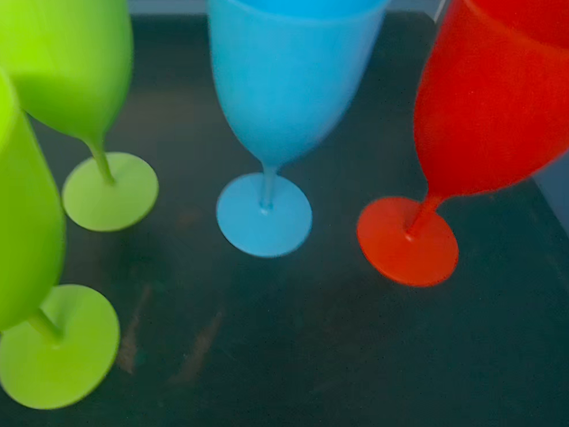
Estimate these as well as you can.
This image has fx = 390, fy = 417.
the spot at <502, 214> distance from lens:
34.7 cm
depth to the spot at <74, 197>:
29.3 cm
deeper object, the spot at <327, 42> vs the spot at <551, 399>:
The spot at <551, 399>
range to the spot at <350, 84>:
19.5 cm
